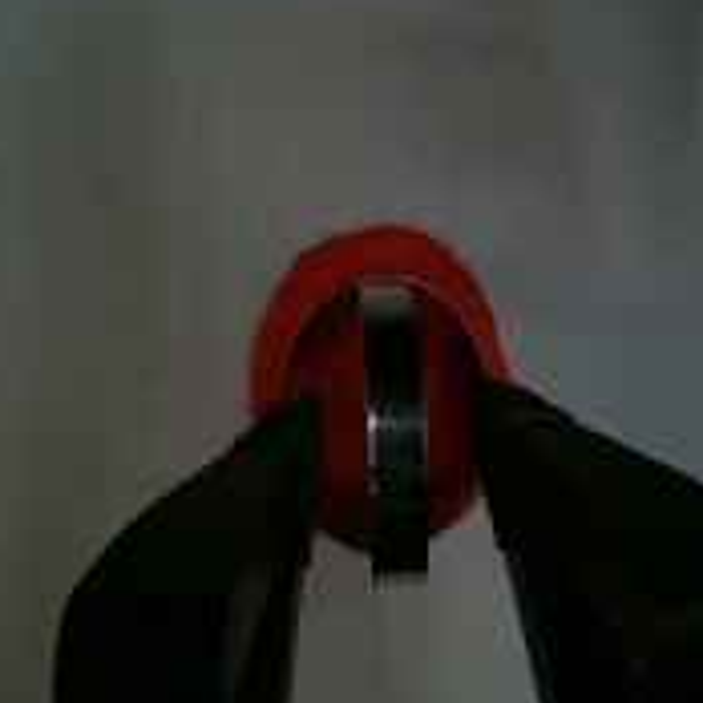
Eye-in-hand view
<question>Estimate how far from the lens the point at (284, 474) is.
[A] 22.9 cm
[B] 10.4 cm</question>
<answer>B</answer>
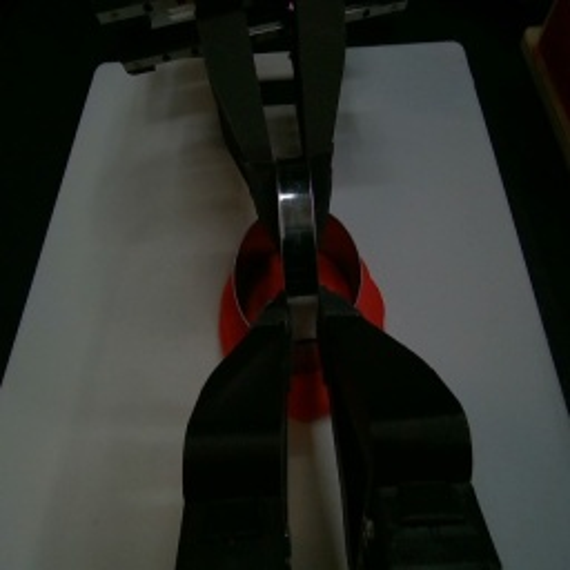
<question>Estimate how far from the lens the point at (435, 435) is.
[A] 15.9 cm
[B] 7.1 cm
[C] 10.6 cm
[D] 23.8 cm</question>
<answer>B</answer>
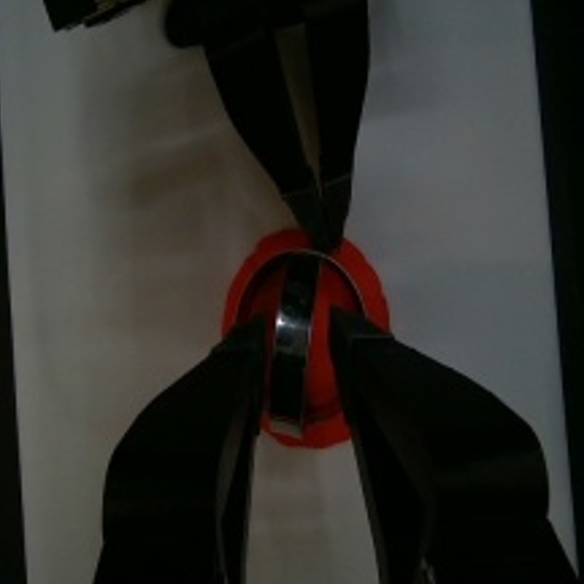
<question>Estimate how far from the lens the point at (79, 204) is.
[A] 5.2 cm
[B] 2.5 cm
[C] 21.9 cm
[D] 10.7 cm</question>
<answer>C</answer>
